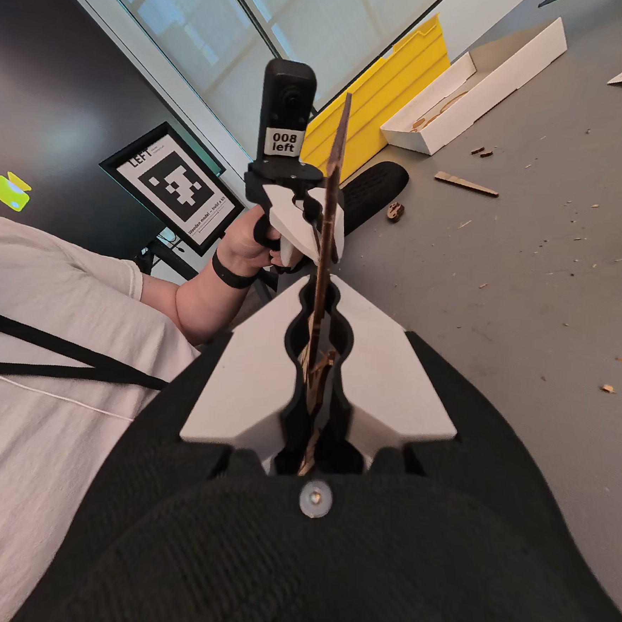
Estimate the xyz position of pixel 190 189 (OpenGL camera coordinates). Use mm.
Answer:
(-356, 360, -842)

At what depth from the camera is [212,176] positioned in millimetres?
897

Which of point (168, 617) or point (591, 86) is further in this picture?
point (591, 86)

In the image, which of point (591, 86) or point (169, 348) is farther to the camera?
point (169, 348)

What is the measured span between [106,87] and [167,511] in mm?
1665

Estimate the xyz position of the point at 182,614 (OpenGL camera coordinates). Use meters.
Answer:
(-0.017, -0.041, -0.041)

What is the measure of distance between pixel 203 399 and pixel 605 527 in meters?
0.125

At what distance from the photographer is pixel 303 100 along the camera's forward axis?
0.251 meters

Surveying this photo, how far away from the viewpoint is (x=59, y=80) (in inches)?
44.73

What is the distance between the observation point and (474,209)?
0.223 meters

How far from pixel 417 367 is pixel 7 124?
1.880 metres

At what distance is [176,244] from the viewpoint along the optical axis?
191.9cm

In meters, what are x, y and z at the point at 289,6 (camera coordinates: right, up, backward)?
(-0.162, 2.364, -2.131)

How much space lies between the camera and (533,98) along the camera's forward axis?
274mm

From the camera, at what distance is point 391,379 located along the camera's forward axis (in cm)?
7.8

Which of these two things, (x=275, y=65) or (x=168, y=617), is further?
(x=275, y=65)

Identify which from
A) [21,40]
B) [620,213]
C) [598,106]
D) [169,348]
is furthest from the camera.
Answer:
[21,40]

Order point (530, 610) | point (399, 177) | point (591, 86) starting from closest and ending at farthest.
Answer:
point (530, 610), point (591, 86), point (399, 177)

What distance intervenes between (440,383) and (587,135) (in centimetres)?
24.7

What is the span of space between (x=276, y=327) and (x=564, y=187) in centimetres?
21.1

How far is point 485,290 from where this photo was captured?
0.551 feet

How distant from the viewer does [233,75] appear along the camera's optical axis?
2354 mm

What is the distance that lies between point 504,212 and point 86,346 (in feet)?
1.293
